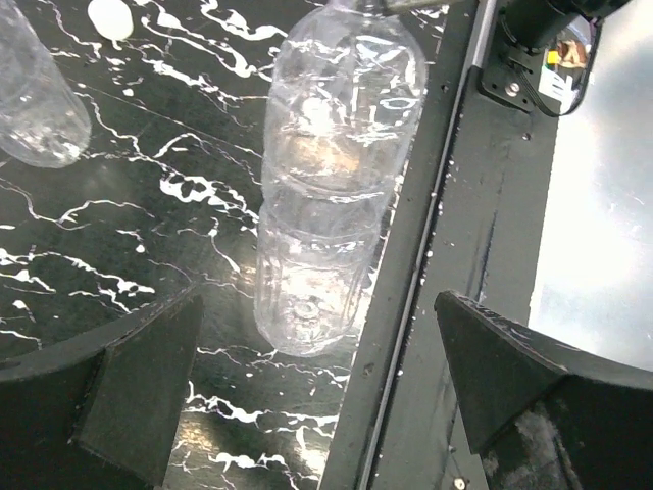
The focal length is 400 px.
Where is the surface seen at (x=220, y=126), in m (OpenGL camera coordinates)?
(-0.095, 0.109, -0.352)

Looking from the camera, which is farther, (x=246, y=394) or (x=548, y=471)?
(x=246, y=394)

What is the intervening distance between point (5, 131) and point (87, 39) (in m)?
0.14

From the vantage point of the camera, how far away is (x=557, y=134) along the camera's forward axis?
17.62 inches

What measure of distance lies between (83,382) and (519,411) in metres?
0.09

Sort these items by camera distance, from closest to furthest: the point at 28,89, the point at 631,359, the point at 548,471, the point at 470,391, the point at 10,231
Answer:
the point at 548,471 < the point at 470,391 < the point at 28,89 < the point at 10,231 < the point at 631,359

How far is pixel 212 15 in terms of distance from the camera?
370mm

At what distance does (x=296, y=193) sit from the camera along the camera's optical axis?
6.82 inches

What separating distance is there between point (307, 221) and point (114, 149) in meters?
0.23

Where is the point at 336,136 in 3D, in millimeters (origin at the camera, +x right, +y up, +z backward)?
(3, 43, -154)

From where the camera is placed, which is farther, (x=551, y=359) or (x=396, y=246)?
(x=396, y=246)

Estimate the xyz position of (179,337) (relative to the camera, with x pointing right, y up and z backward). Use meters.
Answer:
(-0.047, -0.028, -0.124)

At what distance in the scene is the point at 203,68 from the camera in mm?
358

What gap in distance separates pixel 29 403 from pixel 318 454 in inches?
11.66

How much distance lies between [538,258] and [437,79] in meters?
0.22

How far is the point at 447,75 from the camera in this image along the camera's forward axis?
435mm

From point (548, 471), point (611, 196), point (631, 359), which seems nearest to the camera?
point (548, 471)

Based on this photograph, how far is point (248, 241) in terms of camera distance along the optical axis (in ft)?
1.11

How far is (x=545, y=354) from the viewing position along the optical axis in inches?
3.29

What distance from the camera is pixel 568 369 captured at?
0.249 ft

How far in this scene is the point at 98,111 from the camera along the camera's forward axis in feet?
1.08

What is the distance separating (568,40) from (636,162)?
17.0cm
